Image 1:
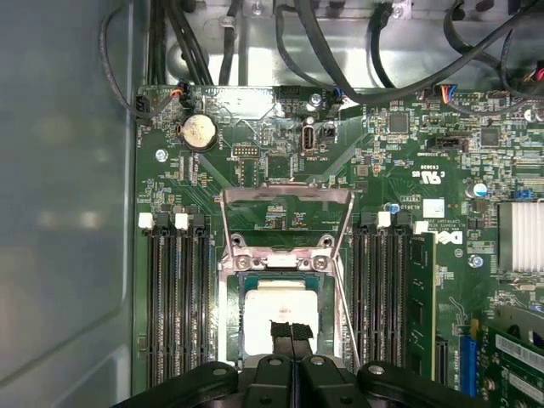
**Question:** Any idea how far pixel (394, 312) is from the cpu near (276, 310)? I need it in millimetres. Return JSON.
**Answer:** {"value_mm": 73}

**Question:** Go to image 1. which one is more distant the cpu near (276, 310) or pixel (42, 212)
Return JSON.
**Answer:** {"value": "cpu near (276, 310)"}

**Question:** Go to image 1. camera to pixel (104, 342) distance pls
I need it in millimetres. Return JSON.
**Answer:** {"value_mm": 177}

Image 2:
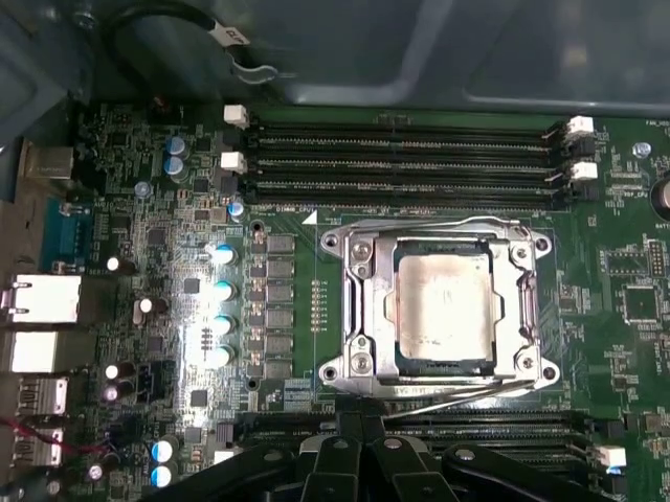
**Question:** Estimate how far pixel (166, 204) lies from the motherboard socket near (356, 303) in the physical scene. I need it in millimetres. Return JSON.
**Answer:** {"value_mm": 94}

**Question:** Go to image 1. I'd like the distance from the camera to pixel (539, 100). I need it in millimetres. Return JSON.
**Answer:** {"value_mm": 205}

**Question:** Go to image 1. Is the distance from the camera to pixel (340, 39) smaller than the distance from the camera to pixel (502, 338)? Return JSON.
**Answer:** {"value": false}

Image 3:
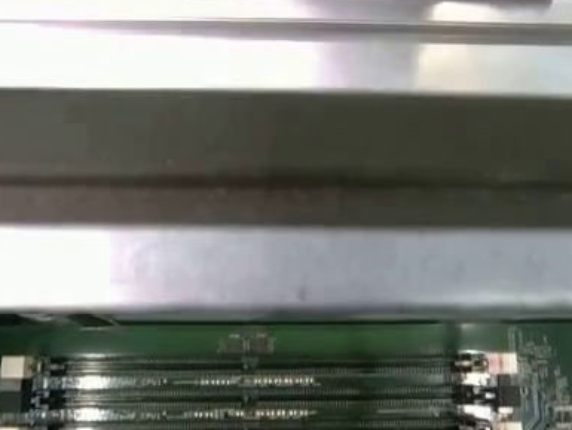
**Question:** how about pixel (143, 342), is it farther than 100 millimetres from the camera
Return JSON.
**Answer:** {"value": true}

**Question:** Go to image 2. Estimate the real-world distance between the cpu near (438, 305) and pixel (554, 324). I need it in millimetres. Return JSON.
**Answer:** {"value_mm": 56}

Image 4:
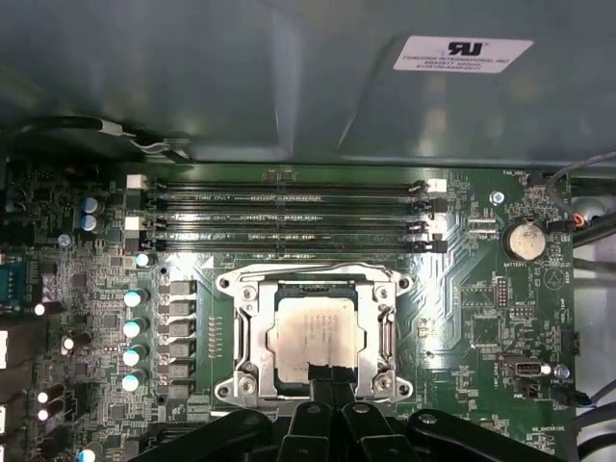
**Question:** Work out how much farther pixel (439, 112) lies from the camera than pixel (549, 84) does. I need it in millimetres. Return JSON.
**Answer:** {"value_mm": 24}

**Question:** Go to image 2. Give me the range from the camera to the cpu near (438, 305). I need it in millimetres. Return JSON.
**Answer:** {"value_mm": 174}

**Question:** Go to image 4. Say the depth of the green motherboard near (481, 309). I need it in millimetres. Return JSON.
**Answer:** {"value_mm": 209}

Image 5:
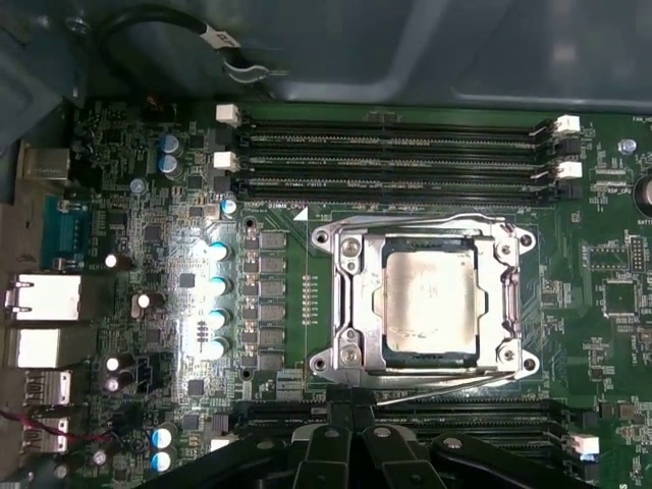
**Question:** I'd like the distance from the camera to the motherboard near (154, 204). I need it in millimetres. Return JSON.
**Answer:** {"value_mm": 183}

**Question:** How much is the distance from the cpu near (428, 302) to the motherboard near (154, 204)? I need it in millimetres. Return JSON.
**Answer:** {"value_mm": 130}

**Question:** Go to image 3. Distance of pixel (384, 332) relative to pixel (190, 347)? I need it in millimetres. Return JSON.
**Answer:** {"value_mm": 65}

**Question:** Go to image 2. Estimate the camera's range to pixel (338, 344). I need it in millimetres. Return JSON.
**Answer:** {"value_mm": 178}

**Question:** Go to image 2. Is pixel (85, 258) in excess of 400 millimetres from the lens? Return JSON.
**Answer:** {"value": false}

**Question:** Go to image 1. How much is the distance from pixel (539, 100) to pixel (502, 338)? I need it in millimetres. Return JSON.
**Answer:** {"value_mm": 145}

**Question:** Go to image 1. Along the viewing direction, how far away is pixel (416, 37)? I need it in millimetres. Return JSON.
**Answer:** {"value_mm": 225}

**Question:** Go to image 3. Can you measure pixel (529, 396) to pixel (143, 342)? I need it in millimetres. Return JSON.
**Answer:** {"value_mm": 132}

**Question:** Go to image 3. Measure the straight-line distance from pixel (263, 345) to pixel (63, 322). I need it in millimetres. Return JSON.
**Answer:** {"value_mm": 67}

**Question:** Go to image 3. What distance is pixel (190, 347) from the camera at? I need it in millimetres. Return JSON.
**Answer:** {"value_mm": 193}

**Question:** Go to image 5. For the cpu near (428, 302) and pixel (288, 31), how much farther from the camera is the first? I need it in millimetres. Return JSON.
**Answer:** {"value_mm": 30}

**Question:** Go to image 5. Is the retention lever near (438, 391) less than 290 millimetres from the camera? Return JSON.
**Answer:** {"value": true}

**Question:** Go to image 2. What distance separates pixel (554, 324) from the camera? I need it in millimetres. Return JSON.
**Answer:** {"value_mm": 184}

